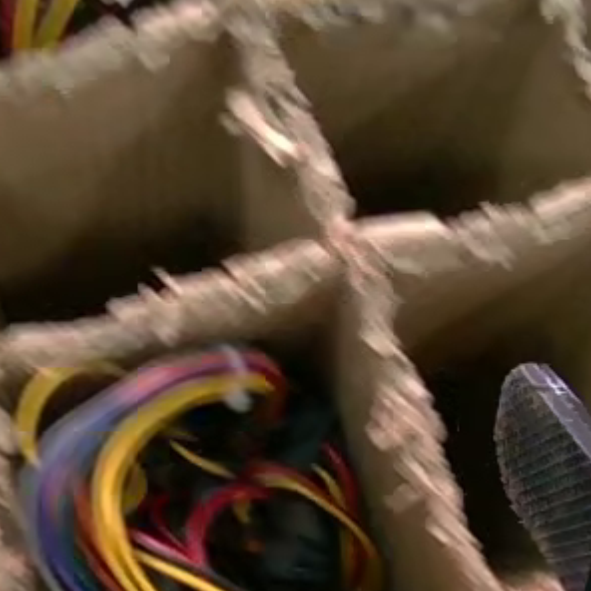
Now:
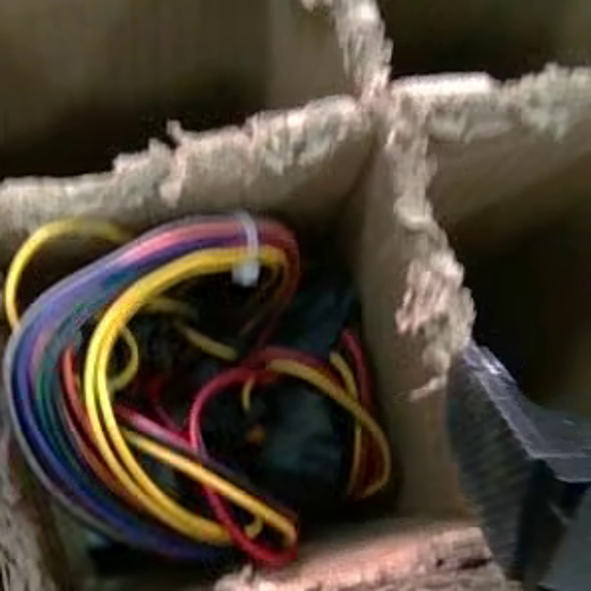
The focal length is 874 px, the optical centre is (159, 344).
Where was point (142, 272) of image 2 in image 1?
[144, 404]
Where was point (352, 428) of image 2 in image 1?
[340, 536]
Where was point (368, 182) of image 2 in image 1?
[338, 315]
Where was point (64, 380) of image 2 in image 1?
[79, 506]
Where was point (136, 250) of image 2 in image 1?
[136, 383]
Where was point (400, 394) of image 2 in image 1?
[381, 503]
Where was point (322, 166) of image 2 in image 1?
[297, 303]
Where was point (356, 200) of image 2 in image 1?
[328, 331]
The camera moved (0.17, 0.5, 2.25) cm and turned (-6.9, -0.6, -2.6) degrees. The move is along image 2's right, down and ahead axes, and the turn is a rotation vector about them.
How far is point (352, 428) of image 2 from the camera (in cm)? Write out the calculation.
Match in image 1: (340, 536)
Lens distortion: small
Corrected for the turn = (340, 536) rotated by (6.9, 0.6, 2.6) degrees = (340, 436)
Shift in x = 340 - 352 = -12 px
Pixels from centre = 340 - 159 = 181 px
Depth = (focal length * move right - pixels from centre * move ahead) / shift = (874 * 0.17 - 181 * 2.25) / (-12) = (148.58 - 407.25) / (-12) = -258.67 / (-12) = 21.6 cm
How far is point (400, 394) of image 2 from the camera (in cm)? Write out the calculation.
Match in image 1: (381, 503)
Lens distortion: small
Corrected for the turn = (381, 503) rotated by (6.9, 0.6, 2.6) degrees = (382, 406)
Shift in x = 382 - 400 = -18 px
Pixels from centre = 382 - 159 = 223 px
Depth = (focal length * move right - pixels from centre * move ahead) / shift = (874 * 0.17 - 223 * 2.25) / (-18) = (148.58 - 501.75) / (-18) = -353.17 / (-18) = 19.6 cm
